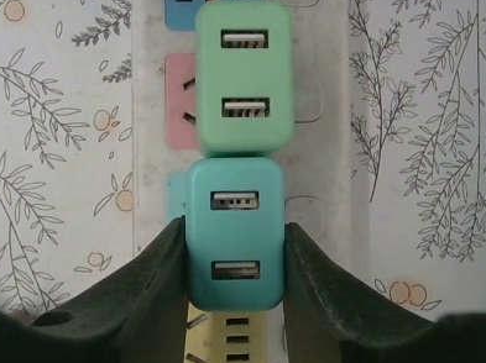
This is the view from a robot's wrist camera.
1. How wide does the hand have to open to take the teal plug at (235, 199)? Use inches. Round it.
1
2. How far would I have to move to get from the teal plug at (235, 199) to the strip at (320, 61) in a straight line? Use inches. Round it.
3
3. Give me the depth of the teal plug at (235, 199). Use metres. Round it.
0.13
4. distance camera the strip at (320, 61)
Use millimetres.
174
